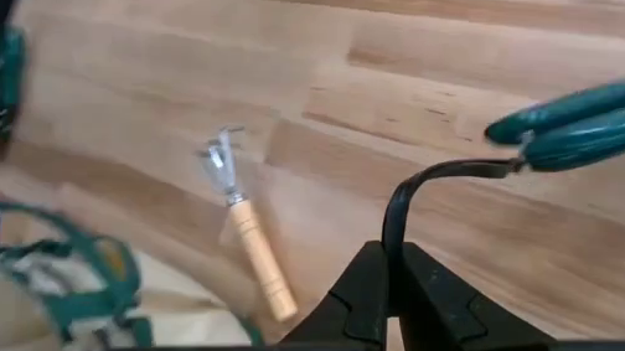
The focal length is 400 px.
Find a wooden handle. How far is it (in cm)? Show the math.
Pixel: (243, 216)
Opposite edges: (237, 204), (289, 318)
Size in pixels = √((289 − 237)² + (318 − 204)²) = 125 px
True size ≈ 9.2 cm
Depth = focal length × true size / size in pixels = 400 × 9.2 / 125 = 29.4 cm
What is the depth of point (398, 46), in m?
0.287
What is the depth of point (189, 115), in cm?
36.7
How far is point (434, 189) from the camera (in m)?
0.263
